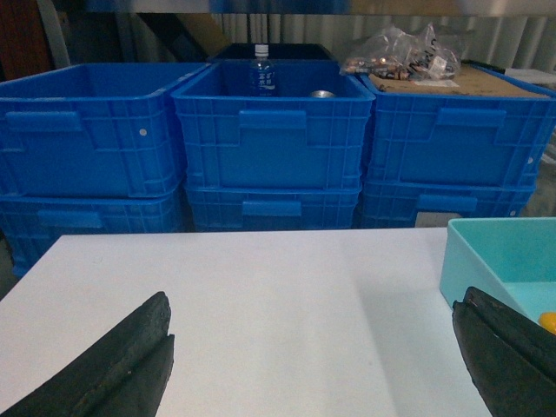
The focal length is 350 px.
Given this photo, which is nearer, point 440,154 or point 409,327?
point 409,327

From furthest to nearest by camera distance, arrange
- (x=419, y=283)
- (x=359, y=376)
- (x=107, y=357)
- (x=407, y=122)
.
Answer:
1. (x=407, y=122)
2. (x=419, y=283)
3. (x=359, y=376)
4. (x=107, y=357)

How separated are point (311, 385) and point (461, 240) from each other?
228 mm

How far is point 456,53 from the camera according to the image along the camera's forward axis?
82.6 centimetres

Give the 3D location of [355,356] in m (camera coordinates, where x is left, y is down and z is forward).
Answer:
(-0.074, 0.150, 0.380)

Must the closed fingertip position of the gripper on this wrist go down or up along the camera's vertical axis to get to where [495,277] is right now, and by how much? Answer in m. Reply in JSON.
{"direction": "down", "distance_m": 0.035}

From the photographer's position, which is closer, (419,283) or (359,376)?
(359,376)

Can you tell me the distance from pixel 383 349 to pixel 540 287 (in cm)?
25.4

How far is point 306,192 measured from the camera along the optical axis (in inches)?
24.04

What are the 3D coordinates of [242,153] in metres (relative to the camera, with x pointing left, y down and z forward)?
(0.073, -0.107, 0.580)

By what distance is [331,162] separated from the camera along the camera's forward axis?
23.23 inches

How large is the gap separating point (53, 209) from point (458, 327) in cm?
65.2

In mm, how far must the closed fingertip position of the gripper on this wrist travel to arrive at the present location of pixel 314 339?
323

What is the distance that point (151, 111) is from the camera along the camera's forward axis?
1.662 feet

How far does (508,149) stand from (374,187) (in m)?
0.236

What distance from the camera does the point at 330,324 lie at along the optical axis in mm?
421

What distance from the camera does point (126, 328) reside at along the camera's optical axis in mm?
82

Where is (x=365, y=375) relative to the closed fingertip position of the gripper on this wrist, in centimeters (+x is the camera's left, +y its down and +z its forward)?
(-7.1, 13.9, 26.0)

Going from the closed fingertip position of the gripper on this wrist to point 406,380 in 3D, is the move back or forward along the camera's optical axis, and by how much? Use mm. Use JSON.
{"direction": "forward", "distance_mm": 254}

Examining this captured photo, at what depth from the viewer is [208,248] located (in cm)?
55.2

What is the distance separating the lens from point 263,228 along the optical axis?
0.651m

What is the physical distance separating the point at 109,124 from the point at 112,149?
39mm

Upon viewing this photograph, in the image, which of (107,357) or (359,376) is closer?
(107,357)

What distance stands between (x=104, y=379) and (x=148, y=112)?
0.497 metres

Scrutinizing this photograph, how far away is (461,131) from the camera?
23.44 inches

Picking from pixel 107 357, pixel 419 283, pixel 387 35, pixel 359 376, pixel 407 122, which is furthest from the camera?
pixel 387 35

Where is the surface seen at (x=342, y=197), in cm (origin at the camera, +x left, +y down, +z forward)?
(-9.8, -3.6, 62.1)
